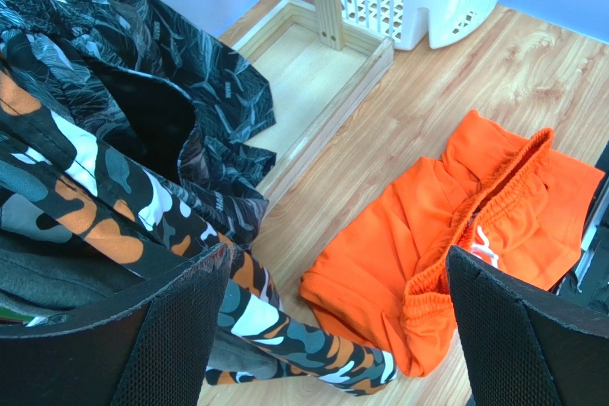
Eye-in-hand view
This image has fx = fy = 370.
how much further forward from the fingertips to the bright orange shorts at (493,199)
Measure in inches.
8.6 in from the fingertips.
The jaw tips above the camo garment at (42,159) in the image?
No.
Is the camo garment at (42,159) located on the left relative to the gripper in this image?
yes
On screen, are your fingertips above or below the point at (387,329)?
The fingertips appear above the point at (387,329) in the shot.
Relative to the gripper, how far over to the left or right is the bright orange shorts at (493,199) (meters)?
For the bright orange shorts at (493,199): 0.190 m right.
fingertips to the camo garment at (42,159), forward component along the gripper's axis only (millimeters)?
Close to 28 mm.
